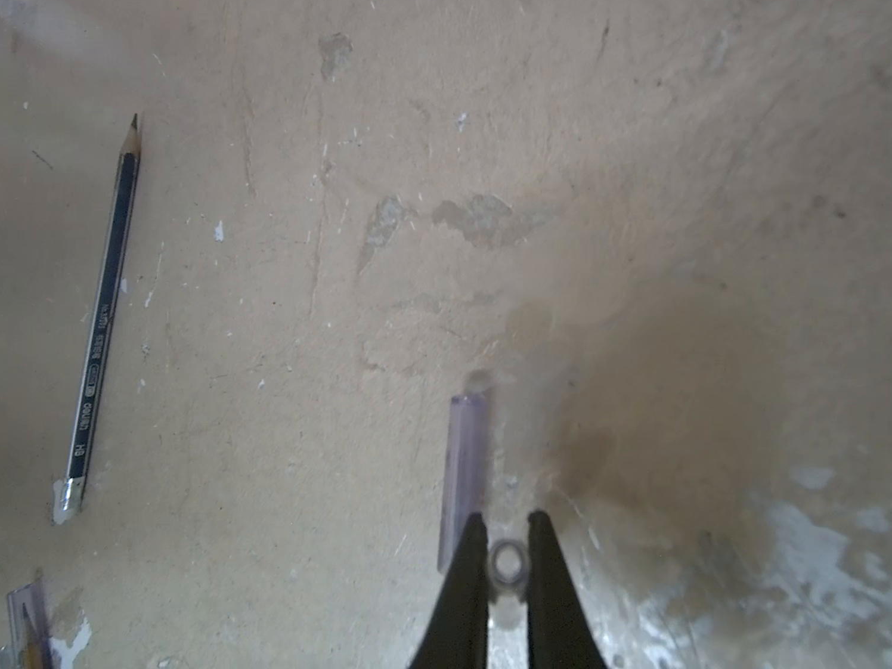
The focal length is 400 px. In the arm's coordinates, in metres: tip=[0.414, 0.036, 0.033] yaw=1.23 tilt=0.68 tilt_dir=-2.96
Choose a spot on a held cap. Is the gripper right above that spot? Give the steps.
Held cap: at (509, 561)
Where the gripper would land: (531, 509)
Offset right in the image: about -0.007 m
Offset up in the image: about -0.014 m
Image right, in the arm's axes = (cos(yaw), sin(yaw)) = (cos(1.23), sin(1.23)) = (0.334, 0.942)
Image up, in the arm's axes = (-sin(yaw), cos(yaw)) = (-0.942, 0.334)
Move = offset right * image right + offset up * image up = -0.007 * (0.334, 0.942) + (-0.014) * (-0.942, 0.334) = (0.011, -0.011) m
Goal = tip + move = (0.414, 0.036) + (0.011, -0.011) = (0.425, 0.025) m
Length of the move = sqrt(0.011^2 + (-0.011)^2) = 0.016 m
Lined up (within 0.02 m)? 0.016 < 0.02, so yes
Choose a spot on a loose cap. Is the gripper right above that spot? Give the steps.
Loose cap: at (463, 474)
Where the gripper would land: (531, 509)
Offset right in the image: about -0.021 m
Offset up in the image: about 0.008 m
Image right, in the arm's axes = (cos(yaw), sin(yaw)) = (cos(1.23), sin(1.23)) = (0.334, 0.942)
Image up, in the arm's axes = (-sin(yaw), cos(yaw)) = (-0.942, 0.334)
Move = offset right * image right + offset up * image up = -0.021 * (0.334, 0.942) + 0.008 * (-0.942, 0.334) = (-0.015, -0.017) m
Goal = tip + move = (0.414, 0.036) + (-0.015, -0.017) = (0.399, 0.019) m
Length of the move = sqrt((-0.015)^2 + (-0.017)^2) = 0.023 m
Lined up (within 0.02 m)? 0.023 >= 0.02, so no
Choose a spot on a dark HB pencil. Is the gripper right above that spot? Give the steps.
Dark HB pencil: at (102, 337)
Where the gripper would land: (531, 509)
Offset right in the image: about -0.222 m
Offset up in the image: about 0.048 m
Image right, in the arm's axes = (cos(yaw), sin(yaw)) = (cos(1.23), sin(1.23)) = (0.334, 0.942)
Image up, in the arm's axes = (-sin(yaw), cos(yaw)) = (-0.942, 0.334)
Move = offset right * image right + offset up * image up = -0.222 * (0.334, 0.942) + 0.048 * (-0.942, 0.334) = (-0.119, -0.193) m
Goal = tip + move = (0.414, 0.036) + (-0.119, -0.193) = (0.295, -0.157) m
Length of the move = sqrt((-0.119)^2 + (-0.193)^2) = 0.227 m
Lined up (within 0.02 m)? 0.227 >= 0.02, so no
